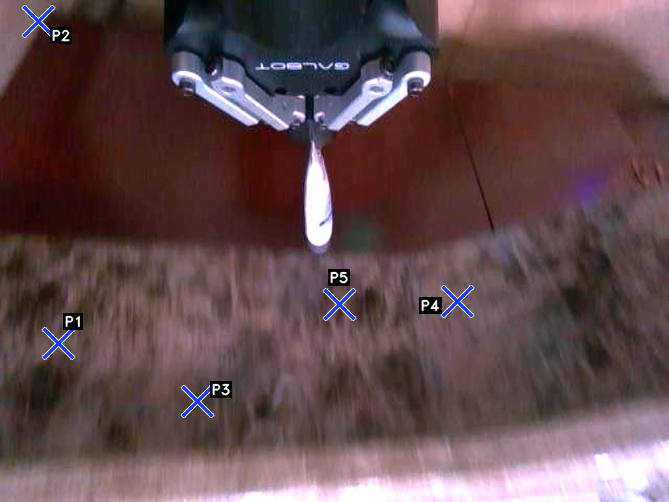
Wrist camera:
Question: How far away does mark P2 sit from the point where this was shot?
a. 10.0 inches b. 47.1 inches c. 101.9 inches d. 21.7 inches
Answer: d.

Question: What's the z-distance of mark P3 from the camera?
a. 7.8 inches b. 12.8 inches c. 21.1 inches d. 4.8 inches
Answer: b.

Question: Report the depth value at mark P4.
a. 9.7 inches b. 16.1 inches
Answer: b.

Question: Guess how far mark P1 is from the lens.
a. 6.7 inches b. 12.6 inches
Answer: b.

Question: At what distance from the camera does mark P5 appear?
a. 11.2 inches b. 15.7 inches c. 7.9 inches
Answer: b.

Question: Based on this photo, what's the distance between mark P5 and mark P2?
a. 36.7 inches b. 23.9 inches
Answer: b.

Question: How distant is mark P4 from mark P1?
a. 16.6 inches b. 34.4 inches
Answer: a.

